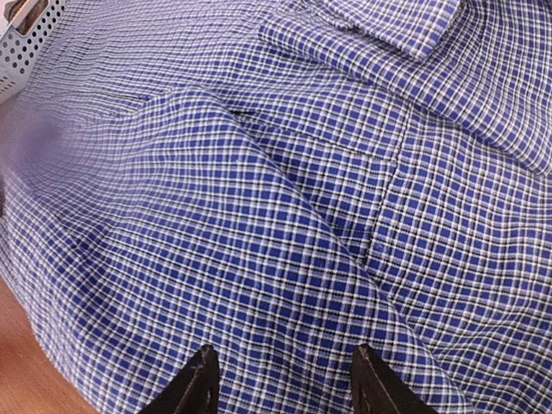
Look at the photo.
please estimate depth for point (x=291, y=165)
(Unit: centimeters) 13.9 centimeters
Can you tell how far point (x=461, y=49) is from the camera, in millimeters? 128 millimeters
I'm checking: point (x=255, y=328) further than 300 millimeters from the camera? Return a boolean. false
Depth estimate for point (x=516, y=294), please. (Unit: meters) 0.091 meters
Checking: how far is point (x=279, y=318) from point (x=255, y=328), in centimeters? 1.0 centimeters
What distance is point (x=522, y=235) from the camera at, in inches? 3.8 inches
